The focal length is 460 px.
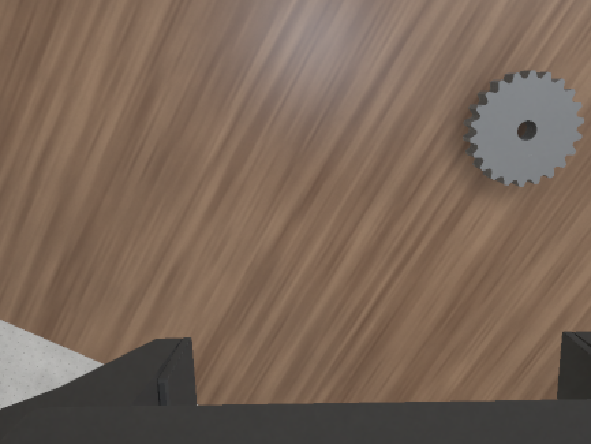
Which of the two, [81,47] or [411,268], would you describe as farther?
[411,268]

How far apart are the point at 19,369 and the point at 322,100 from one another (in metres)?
1.02

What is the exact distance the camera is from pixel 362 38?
0.21 m

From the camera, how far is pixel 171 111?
21.8 cm

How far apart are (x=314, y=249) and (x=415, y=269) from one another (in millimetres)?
55

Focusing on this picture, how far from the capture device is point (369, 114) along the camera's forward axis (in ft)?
0.71

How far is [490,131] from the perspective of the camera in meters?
0.21

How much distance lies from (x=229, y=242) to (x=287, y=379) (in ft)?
0.29

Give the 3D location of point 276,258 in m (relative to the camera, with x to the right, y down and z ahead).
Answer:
(-0.010, 0.019, 0.240)

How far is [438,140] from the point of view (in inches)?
8.72

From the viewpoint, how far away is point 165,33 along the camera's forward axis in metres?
0.21

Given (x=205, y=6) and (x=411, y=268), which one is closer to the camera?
(x=205, y=6)

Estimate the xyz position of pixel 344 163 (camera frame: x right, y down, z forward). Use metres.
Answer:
(0.025, -0.029, 0.225)

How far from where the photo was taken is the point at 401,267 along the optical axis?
0.24 m

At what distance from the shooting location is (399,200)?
231 mm

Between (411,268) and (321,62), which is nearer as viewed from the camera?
(321,62)

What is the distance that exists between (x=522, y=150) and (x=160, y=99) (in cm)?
17.3
